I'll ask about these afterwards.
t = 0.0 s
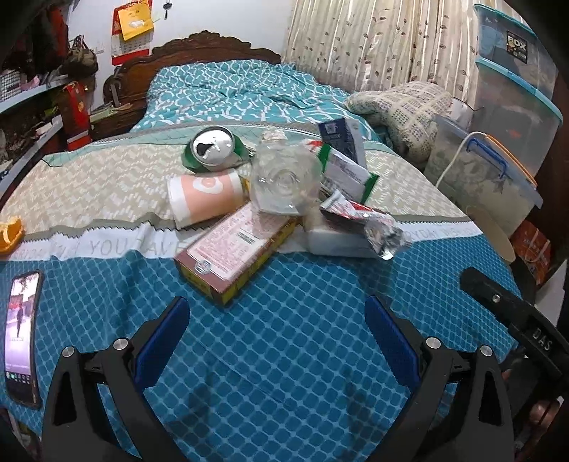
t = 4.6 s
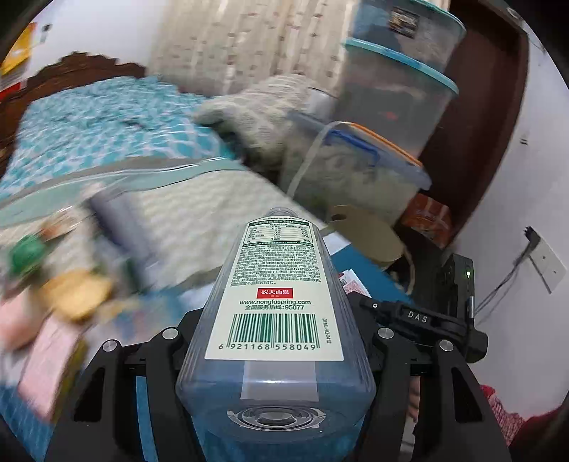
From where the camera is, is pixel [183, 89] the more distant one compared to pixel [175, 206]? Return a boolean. true
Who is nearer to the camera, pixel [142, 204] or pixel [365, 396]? Pixel [365, 396] is nearer the lens.
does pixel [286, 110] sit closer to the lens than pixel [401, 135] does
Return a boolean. false
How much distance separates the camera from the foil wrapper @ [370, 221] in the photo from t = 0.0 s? Estimated at 18.1 centimetres.
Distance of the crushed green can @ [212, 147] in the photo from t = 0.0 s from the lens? It's roughly 22.7 centimetres from the lens.
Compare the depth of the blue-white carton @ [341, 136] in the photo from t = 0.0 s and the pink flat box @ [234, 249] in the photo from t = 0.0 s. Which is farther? The blue-white carton is further away.
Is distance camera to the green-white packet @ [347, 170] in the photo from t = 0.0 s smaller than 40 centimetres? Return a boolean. true
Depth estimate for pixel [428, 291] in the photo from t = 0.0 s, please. About 21.2 centimetres from the camera.
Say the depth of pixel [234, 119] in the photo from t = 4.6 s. Close to 61.4 centimetres.
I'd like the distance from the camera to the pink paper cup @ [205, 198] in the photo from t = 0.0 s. The pink paper cup @ [205, 198] in the photo from t = 0.0 s sits about 22.1 centimetres away.
